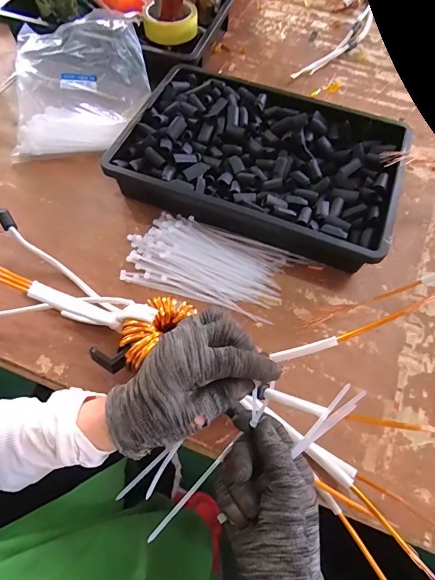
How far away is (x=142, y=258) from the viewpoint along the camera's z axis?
0.461m

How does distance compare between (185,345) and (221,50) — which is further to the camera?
(221,50)

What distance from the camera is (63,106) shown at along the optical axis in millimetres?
553

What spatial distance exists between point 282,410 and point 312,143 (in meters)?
0.371

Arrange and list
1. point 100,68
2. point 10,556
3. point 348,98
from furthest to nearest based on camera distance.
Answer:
point 348,98 → point 100,68 → point 10,556

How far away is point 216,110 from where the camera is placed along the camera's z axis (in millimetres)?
523

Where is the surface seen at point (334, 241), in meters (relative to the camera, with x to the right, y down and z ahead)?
(0.137, -0.057, 0.419)

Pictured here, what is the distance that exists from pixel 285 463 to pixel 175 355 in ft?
0.399

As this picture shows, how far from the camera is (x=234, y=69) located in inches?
25.93

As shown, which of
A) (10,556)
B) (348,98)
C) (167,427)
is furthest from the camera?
(348,98)

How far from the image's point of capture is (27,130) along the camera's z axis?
537mm

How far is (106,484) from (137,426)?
29.3 centimetres

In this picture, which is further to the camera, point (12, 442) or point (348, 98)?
point (348, 98)

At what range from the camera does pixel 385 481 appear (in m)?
0.355

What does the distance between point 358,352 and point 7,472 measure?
1.189ft

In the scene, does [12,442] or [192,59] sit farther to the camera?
[192,59]

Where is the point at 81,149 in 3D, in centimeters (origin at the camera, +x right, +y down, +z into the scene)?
(-20.5, -21.2, 54.2)

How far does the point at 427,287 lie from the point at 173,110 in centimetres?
42.0

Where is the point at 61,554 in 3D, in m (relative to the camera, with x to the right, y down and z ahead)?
(-0.175, 0.295, 0.401)

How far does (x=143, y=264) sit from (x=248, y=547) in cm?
31.8

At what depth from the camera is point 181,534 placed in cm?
52.9

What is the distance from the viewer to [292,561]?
0.250m

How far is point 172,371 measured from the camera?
25.6 cm
